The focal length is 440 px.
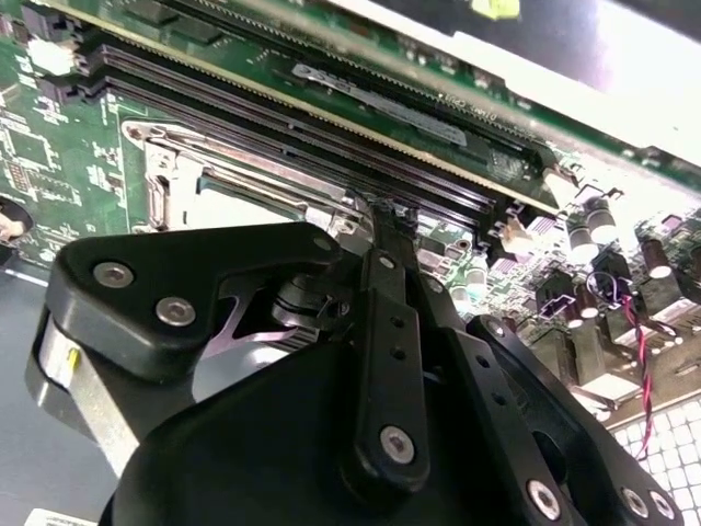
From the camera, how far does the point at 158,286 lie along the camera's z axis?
7.5 cm

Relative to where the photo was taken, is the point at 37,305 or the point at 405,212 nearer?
the point at 405,212

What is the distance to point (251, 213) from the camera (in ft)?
0.537

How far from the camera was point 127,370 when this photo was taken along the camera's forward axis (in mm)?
70

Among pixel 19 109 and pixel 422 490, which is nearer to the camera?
pixel 422 490

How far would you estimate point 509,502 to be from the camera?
0.062m

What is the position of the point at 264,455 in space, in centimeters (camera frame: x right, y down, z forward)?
(-1.2, 2.7, 6.0)

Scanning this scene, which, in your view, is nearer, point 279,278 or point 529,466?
point 529,466

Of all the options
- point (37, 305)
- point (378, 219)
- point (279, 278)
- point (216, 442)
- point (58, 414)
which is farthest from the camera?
point (37, 305)

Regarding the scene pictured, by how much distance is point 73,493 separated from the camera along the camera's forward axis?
18.3 centimetres

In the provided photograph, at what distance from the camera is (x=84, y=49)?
0.398 feet

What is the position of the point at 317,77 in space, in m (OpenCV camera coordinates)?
(-0.008, -0.046, 0.109)

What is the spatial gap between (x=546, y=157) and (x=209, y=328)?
0.101 metres

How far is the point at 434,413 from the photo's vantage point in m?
0.082

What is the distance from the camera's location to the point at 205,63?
0.309 ft

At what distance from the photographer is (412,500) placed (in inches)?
2.49

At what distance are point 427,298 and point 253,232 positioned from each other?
48 millimetres

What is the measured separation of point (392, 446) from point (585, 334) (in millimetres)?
148

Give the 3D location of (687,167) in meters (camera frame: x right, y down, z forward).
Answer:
(0.044, -0.012, 0.055)

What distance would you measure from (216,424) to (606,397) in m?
0.166

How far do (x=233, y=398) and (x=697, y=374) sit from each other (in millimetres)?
158

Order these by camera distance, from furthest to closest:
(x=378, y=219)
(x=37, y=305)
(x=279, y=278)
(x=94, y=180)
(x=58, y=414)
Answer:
(x=37, y=305), (x=94, y=180), (x=378, y=219), (x=279, y=278), (x=58, y=414)
